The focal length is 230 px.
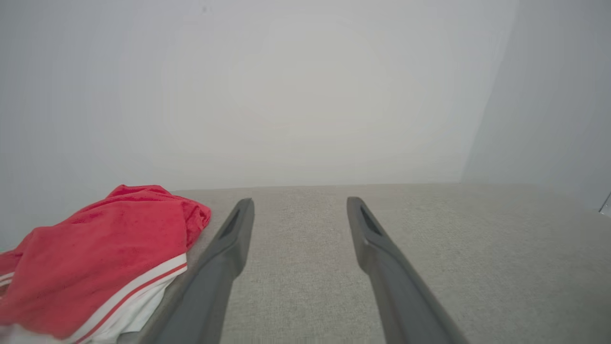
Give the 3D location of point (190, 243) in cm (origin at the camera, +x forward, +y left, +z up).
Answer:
(29.6, 14.5, -10.0)

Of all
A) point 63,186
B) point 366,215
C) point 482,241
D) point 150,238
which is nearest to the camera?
point 366,215

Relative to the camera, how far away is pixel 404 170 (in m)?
0.73

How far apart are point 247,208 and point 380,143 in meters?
0.64

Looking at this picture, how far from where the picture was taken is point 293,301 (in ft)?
0.79

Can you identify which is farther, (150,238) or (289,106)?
(289,106)

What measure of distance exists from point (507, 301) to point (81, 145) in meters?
0.82

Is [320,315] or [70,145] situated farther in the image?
[70,145]

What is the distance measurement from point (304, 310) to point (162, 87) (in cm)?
53.0

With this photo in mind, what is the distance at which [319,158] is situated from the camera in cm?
65.6

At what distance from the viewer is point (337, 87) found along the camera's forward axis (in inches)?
23.23

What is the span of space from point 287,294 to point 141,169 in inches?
20.63

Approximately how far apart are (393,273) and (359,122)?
60.5 cm

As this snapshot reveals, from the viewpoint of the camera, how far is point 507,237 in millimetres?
334

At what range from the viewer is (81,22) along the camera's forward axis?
0.44m

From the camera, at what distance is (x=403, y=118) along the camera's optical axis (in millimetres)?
660

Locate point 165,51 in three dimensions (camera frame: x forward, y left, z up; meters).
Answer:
(0.488, 0.296, 0.241)

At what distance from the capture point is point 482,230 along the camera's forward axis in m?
0.35

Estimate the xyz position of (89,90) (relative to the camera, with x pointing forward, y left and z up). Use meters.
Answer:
(0.490, 0.469, 0.162)

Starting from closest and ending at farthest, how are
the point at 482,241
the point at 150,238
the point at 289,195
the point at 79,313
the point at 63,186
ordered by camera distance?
the point at 79,313 → the point at 150,238 → the point at 482,241 → the point at 289,195 → the point at 63,186

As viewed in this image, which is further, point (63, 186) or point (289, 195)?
point (63, 186)

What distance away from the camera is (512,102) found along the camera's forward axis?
2.316ft

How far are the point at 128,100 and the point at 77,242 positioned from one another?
415mm
